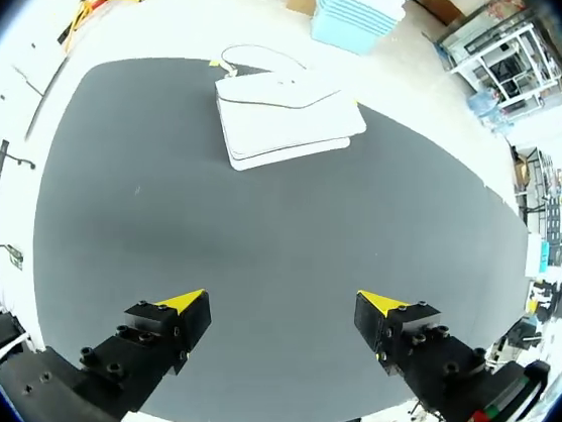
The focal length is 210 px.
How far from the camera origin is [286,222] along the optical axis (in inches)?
12.40

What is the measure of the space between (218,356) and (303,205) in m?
0.28

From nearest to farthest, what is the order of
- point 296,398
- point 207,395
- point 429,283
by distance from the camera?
point 207,395 < point 296,398 < point 429,283

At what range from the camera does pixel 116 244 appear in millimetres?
255

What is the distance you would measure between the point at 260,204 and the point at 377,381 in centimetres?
45.1

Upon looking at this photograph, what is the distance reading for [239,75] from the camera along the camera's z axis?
32.4 centimetres

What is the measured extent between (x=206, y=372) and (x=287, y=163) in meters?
0.37

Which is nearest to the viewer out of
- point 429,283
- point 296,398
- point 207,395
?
point 207,395

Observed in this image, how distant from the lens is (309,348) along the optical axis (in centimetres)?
30.0

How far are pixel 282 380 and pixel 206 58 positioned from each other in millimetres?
604

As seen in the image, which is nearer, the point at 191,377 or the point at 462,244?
the point at 191,377

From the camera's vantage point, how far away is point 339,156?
13.62 inches

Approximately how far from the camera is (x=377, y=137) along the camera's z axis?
37.1cm

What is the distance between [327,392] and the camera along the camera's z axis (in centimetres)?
29.7

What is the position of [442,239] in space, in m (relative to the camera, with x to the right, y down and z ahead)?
(0.375, 0.062, 0.389)

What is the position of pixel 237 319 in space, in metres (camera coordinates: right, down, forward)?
(-0.065, 0.160, 0.284)

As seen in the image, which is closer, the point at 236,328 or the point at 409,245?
the point at 236,328

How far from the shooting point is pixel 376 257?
343 mm

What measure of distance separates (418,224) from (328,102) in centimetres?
29.6

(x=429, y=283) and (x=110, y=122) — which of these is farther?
(x=429, y=283)

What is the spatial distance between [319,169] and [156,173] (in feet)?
0.83

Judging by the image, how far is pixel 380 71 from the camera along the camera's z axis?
4.890 feet

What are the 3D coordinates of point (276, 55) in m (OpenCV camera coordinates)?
(-0.008, -0.313, 0.345)
